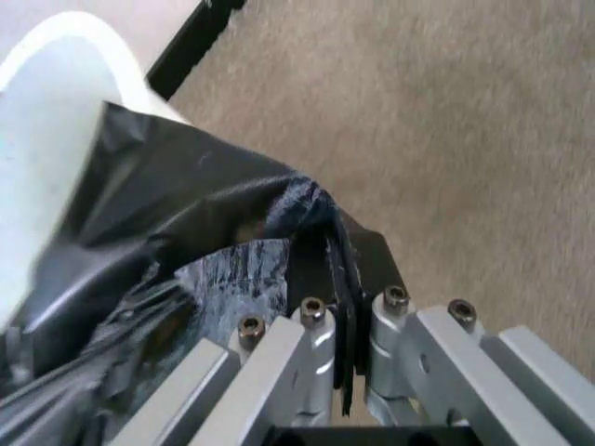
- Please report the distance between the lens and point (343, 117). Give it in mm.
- It's roughly 393 mm from the lens.
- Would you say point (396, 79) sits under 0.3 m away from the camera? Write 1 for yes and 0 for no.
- 0
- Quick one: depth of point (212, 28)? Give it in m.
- Estimated at 0.478 m.
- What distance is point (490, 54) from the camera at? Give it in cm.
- About 32.9 cm.
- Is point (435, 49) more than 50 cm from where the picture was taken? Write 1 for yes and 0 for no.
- 0
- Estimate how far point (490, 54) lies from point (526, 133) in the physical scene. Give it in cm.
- Just about 7.7 cm.
